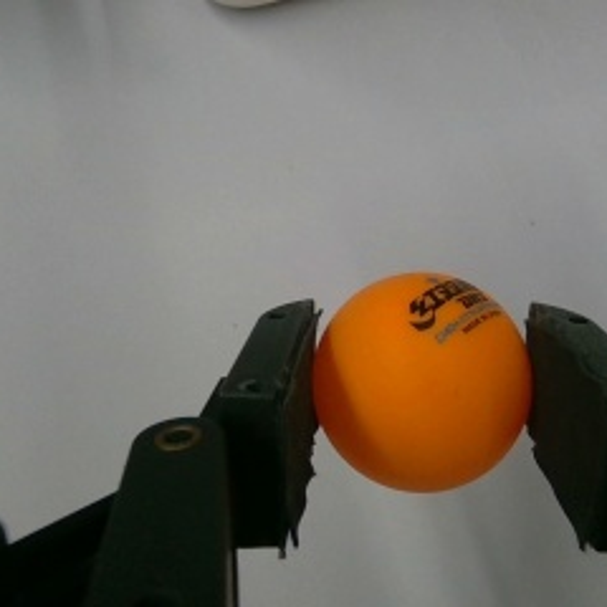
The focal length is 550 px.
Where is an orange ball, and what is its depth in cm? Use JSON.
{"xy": [421, 355], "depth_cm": 7.3}
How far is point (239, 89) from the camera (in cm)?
25.3
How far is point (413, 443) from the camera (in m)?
0.074
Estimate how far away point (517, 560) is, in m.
0.182
